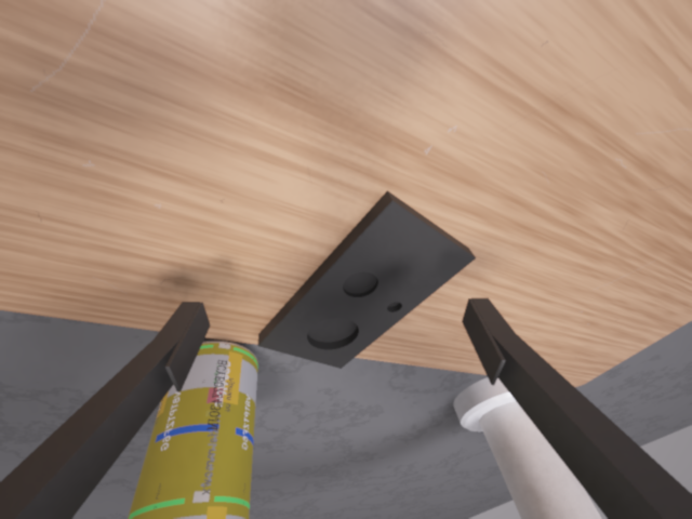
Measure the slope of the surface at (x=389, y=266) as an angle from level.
0 degrees
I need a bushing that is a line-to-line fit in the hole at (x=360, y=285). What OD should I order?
2.0 cm
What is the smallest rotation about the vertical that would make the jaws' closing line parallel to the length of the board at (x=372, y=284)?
52 degrees
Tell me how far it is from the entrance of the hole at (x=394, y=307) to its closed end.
0.5 cm
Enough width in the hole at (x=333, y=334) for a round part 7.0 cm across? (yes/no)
no
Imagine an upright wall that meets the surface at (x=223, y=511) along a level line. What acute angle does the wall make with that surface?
0 degrees
